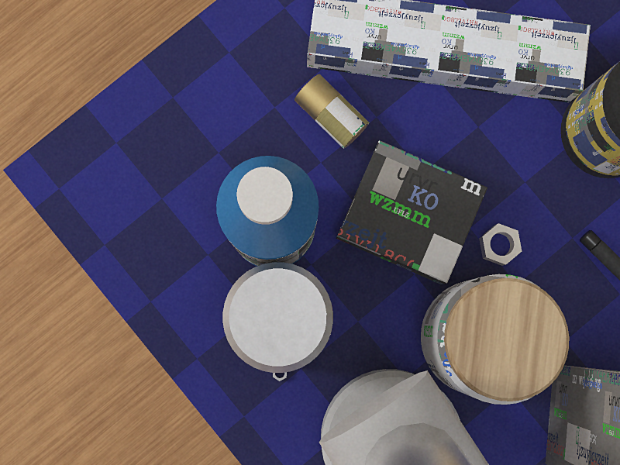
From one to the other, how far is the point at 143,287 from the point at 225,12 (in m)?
0.208

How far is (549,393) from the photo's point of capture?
28.67 inches

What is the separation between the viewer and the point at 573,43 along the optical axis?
71.2 cm

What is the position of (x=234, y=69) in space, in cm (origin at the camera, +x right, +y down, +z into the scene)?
(-5.5, -11.9, 74.6)

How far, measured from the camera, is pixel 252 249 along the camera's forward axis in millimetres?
599

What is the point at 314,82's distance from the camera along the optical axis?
2.362 feet

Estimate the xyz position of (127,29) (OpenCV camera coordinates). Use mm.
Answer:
(-266, -295, 1495)

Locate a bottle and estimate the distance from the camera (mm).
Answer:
(268, 210), 551 mm

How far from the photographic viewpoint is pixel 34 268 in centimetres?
146.2

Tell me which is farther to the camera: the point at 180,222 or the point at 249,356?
the point at 180,222

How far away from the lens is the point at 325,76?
2.449 feet

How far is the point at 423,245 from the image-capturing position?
2.320 feet

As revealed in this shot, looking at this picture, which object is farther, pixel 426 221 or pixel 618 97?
pixel 426 221

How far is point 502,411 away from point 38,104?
975 millimetres

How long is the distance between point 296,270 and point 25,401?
945mm

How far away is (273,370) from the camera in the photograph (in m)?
0.609

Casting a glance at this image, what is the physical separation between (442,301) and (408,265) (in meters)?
0.042

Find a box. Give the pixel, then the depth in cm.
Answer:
[411, 213], 70.9 cm
